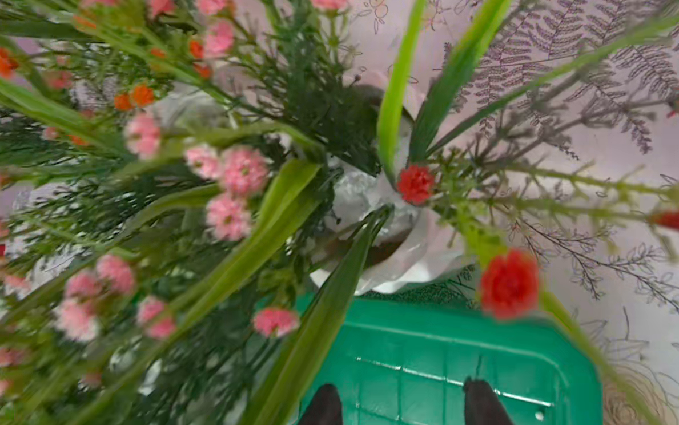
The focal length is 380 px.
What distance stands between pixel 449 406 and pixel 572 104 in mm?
161

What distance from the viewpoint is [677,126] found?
14.7cm

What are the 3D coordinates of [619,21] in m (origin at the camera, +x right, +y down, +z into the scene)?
(0.135, -0.086, 0.162)

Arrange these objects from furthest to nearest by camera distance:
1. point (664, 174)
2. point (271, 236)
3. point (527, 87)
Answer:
1. point (527, 87)
2. point (664, 174)
3. point (271, 236)

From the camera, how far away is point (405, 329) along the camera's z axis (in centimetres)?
15.9

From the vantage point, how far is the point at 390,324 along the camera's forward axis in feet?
0.54

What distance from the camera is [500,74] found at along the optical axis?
197 mm

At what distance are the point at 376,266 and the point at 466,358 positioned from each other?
0.298ft

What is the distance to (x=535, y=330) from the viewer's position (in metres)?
0.13

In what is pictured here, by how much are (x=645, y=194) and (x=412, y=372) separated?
0.487ft

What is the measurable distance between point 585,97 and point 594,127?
0.01 m

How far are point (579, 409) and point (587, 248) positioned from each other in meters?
0.08

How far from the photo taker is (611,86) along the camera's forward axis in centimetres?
16.4

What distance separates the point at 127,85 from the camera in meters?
0.19

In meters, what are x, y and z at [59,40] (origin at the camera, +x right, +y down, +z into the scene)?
(-0.129, -0.076, 0.200)

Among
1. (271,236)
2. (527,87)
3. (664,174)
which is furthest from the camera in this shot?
(527,87)

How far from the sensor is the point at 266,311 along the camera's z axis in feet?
0.34

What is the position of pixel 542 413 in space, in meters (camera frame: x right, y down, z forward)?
(0.098, 0.090, 0.176)

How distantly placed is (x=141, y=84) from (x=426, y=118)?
5.64 inches

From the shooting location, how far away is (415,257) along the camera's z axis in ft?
0.48

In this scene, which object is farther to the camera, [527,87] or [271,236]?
[527,87]

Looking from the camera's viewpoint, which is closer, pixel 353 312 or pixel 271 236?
pixel 271 236
